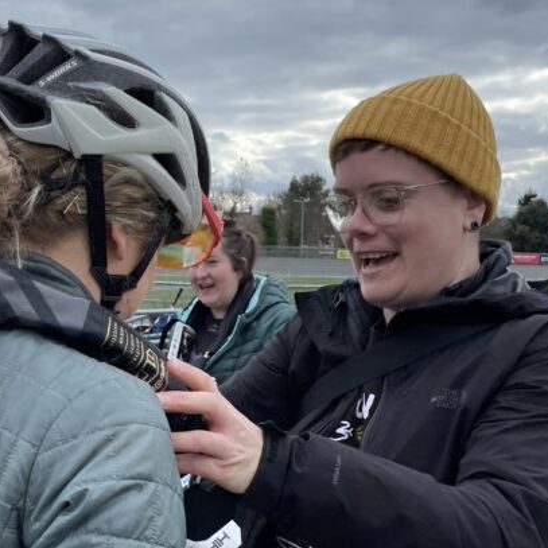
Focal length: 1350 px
Input: How far away does the bicycle helmet seen at 97,124 sit from the point where this was shot? No need to be exact.
Output: Somewhere near 1.1 m.
Input: Which is at less depth: the eyeglasses or the striped neck scarf?
Output: The striped neck scarf sits closer.
